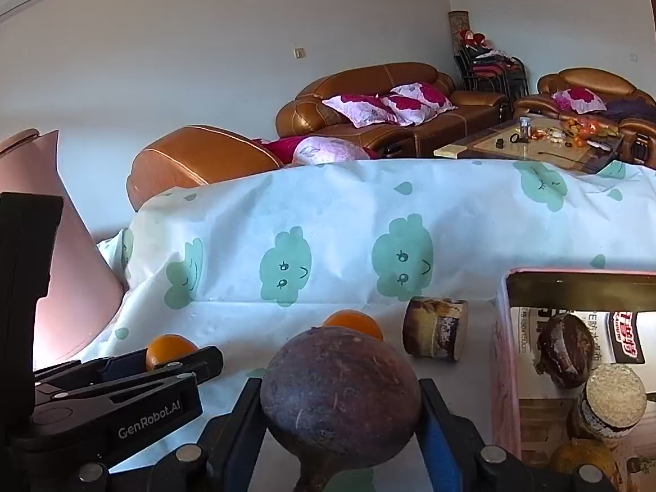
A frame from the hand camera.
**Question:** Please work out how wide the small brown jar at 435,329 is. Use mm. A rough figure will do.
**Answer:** 33

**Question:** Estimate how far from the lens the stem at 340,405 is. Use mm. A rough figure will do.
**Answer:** 87

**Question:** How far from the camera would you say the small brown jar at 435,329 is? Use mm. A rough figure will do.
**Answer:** 172

